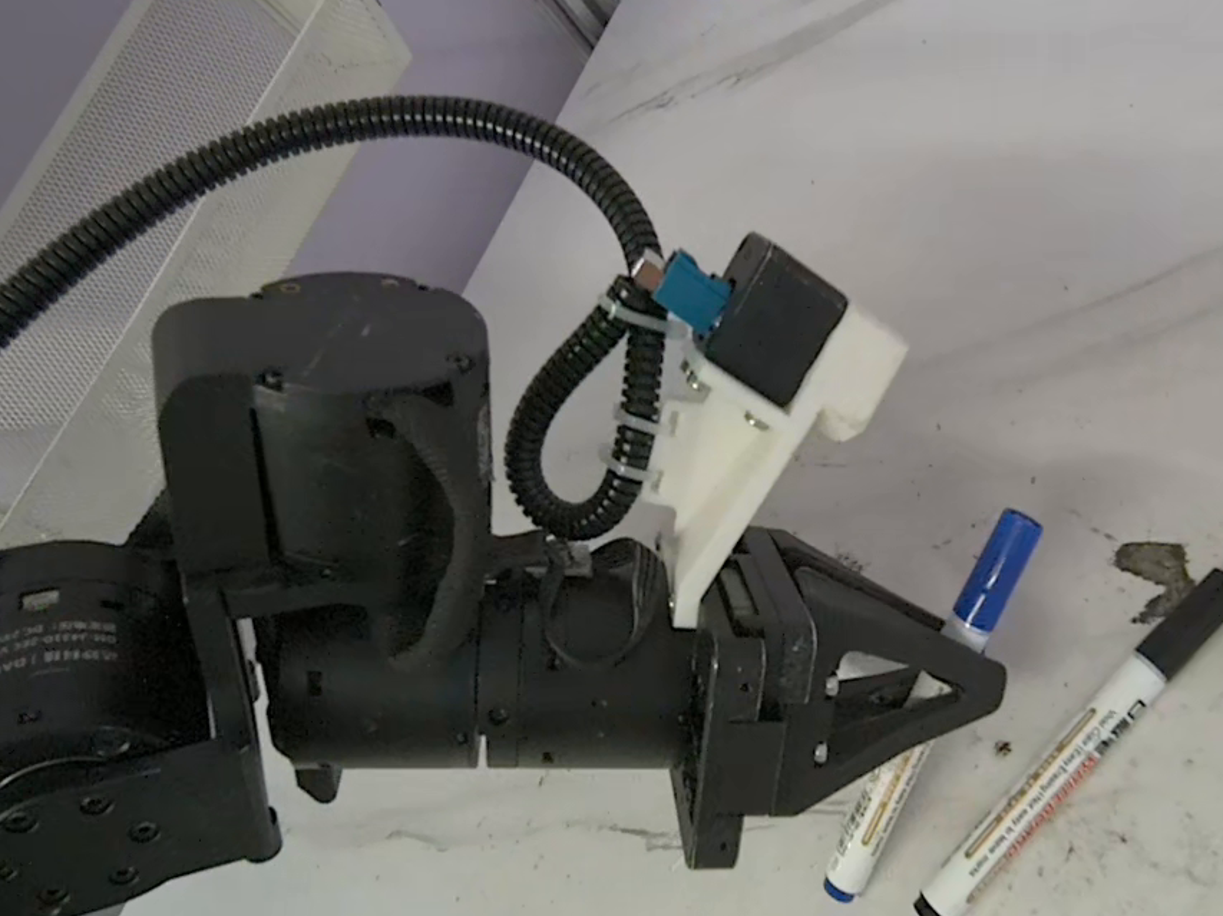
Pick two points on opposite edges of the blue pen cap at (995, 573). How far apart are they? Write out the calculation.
Physical size ≈ 3.8 cm
Edge pixels: (969, 625), (1026, 514)
Apparent size = sqrt((1026 - 969)^2 + (625 - 514)^2) = 125 px
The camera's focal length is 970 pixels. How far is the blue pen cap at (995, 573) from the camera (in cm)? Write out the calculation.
Depth = focal length * physical size / apparent size = 970 * 3.8 / 125 = 29.5 cm
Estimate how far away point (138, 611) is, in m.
0.22
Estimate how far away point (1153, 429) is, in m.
0.34
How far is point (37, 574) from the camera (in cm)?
22.6
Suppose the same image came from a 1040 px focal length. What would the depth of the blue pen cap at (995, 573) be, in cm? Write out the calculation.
Depth = focal length * physical size / apparent size = 1040 * 3.8 / 125 = 31.6 cm
